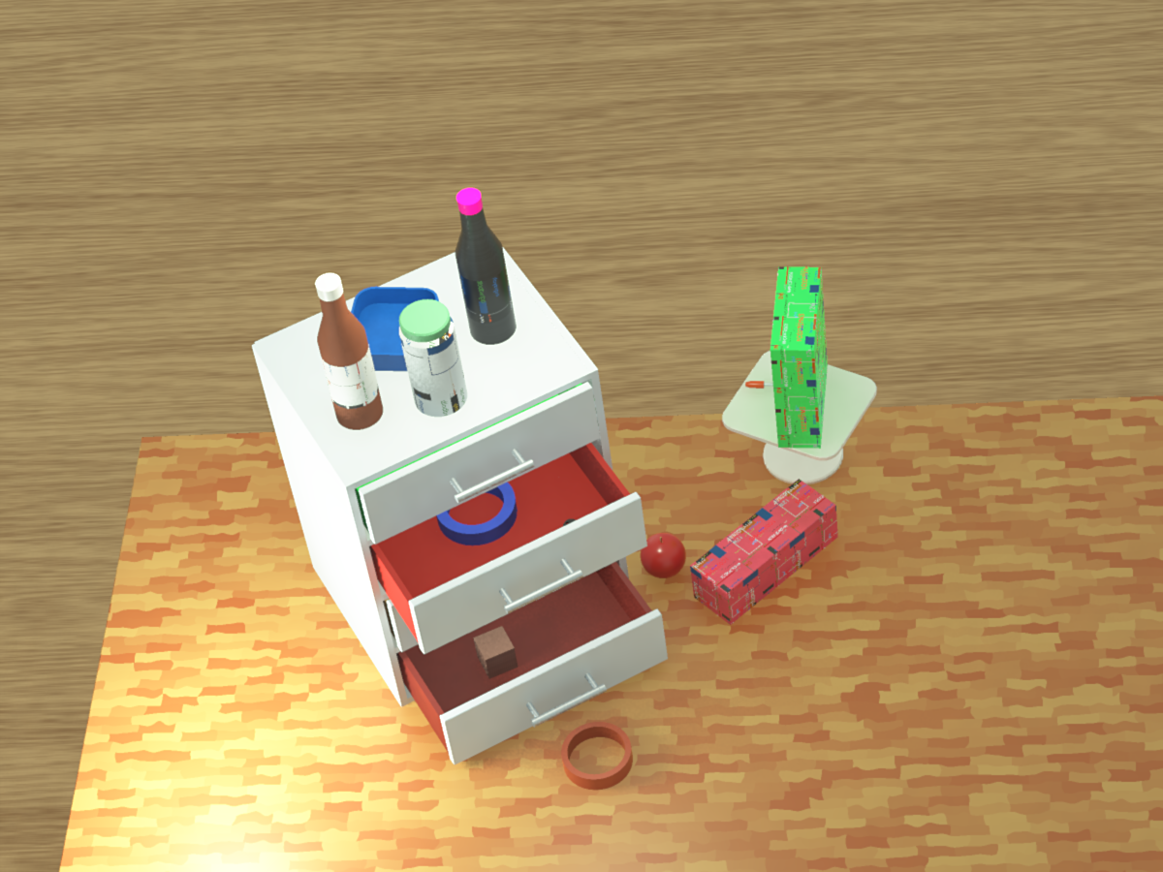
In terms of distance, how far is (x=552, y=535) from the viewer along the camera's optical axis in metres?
3.580

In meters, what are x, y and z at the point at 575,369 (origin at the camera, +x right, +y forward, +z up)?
(-0.008, 3.595, 0.083)

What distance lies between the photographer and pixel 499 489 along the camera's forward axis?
3.736 meters

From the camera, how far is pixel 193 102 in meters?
5.848

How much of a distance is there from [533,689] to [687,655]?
23.9cm

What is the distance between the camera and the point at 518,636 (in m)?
3.882

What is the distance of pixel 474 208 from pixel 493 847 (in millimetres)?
825

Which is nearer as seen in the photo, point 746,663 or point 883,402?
point 746,663

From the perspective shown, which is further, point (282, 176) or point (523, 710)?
point (282, 176)

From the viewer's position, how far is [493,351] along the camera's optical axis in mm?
3632

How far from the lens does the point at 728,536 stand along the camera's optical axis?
12.748 ft

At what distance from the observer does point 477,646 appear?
383.0cm

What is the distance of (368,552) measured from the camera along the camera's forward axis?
3604mm

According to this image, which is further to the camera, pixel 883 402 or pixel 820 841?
pixel 883 402

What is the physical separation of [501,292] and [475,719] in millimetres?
562

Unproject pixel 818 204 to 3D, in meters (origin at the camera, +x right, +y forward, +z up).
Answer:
(0.450, 5.454, 0.439)

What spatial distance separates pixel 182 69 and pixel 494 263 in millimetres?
2544
